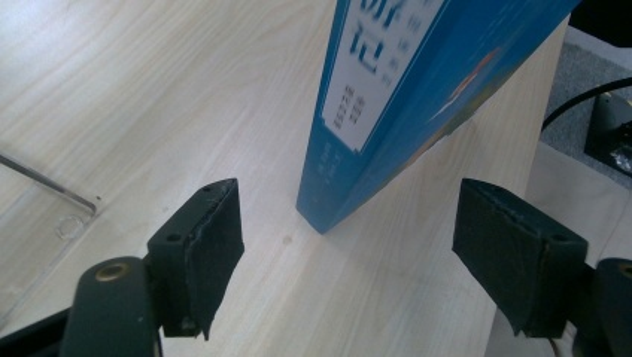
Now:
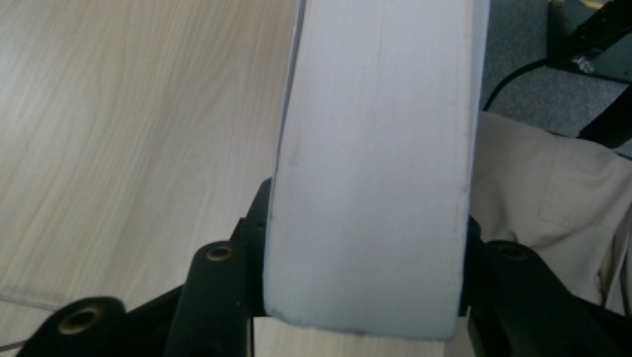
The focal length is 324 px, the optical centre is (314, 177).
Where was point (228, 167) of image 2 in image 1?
[277, 92]
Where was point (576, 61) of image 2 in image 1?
[614, 156]
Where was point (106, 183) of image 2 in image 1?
[138, 67]
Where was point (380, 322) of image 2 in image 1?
moved
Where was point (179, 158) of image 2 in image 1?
[226, 67]
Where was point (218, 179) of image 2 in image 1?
[262, 100]
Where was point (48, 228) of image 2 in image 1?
[56, 92]
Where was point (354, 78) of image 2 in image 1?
out of view
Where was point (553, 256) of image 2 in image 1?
hidden
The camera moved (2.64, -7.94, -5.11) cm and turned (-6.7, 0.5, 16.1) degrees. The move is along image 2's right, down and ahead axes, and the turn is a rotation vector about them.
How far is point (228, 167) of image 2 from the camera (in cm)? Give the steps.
In image 1: (277, 92)
Lens distortion: small
Without the rotation = (277, 92) rotated by (6.7, -0.5, -16.1) degrees = (244, 65)
Shift in y = 65 - 167 = -102 px
Pixels from centre = 65 - 177 = -112 px
Depth = (focal length * move down - pixels from centre * move ahead) / shift = (324 * (-7.94) - (-112) * (-5.11)) / (-102) = (-2572.56 - 572.32) / (-102) = -3144.88 / (-102) = 30.8 cm
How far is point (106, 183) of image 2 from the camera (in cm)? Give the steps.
In image 1: (138, 67)
Lens distortion: small
Without the rotation = (138, 67) rotated by (6.7, -0.5, -16.1) degrees = (97, 80)
Shift in y = 80 - 183 = -103 px
Pixels from centre = 80 - 177 = -97 px
Depth = (focal length * move down - pixels from centre * move ahead) / shift = (324 * (-7.94) - (-97) * (-5.11)) / (-103) = (-2572.56 - 495.67) / (-103) = -3068.23 / (-103) = 29.8 cm
